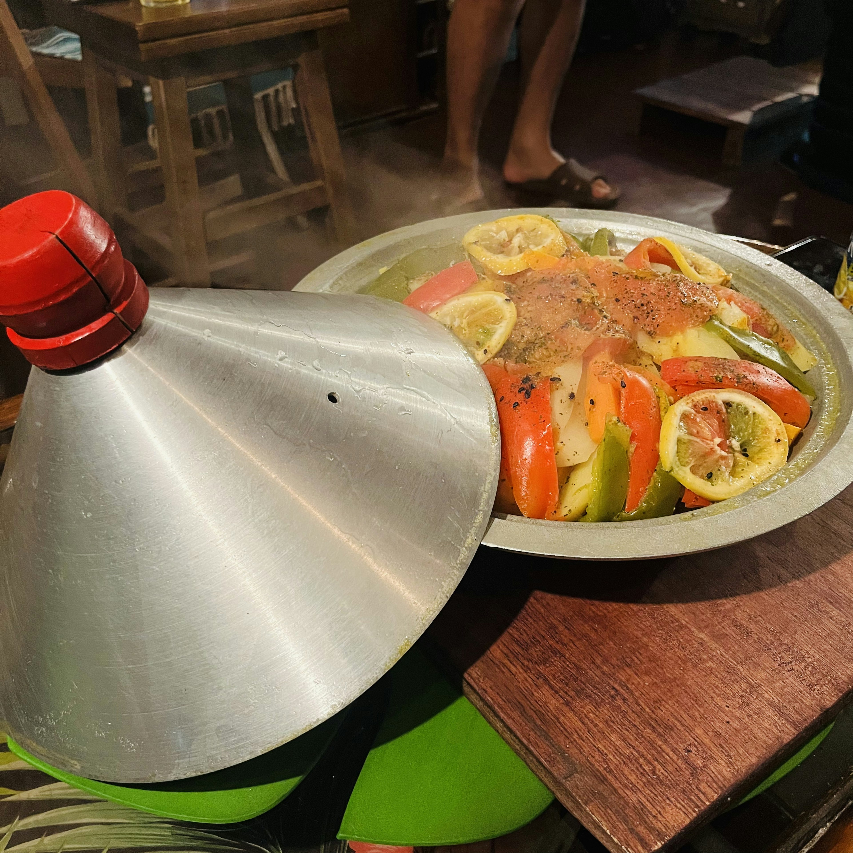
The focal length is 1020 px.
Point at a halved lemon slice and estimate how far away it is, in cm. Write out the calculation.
Location: (722, 443)
Edge pixels: (660, 443), (786, 443)
Span in the image = 786 - 660 = 126 px
Real span ~ 6.0 cm
Distance from the camera = focal length * real span / span in the image = 1020 * 6.0 / 126 = 48.6 cm
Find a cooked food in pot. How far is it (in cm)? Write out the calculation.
Location: (614, 367)
Edge pixels: (399, 262), (788, 453)
Span in the image = sqrt((788 - 399)**2 + (453 - 262)**2) = 433 px
Real span ~ 22.1 cm
Distance from the camera = focal length * real span / span in the image = 1020 * 22.1 / 433 = 52.1 cm
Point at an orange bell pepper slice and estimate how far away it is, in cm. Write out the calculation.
Location: (525, 441)
Edge pixels: (513, 376), (541, 518)
Span in the image = sqrt((541 - 513)**2 + (518 - 376)**2) = 145 px
Real span ~ 6.6 cm
Distance from the camera = focal length * real span / span in the image = 1020 * 6.6 / 145 = 46.4 cm
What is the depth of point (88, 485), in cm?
36.7
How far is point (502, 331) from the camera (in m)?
0.53
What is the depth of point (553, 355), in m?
0.53
